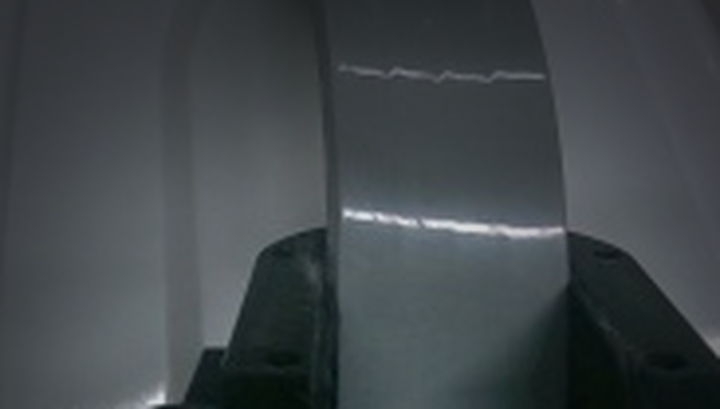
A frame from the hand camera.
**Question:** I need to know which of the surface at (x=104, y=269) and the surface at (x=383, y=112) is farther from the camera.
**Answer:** surface at (x=104, y=269)

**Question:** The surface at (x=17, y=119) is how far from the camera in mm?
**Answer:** 151

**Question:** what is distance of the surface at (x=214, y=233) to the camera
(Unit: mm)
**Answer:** 137

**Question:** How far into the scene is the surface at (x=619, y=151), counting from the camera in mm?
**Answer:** 145

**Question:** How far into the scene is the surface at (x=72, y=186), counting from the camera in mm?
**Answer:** 143

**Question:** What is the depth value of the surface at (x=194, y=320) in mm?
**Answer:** 129

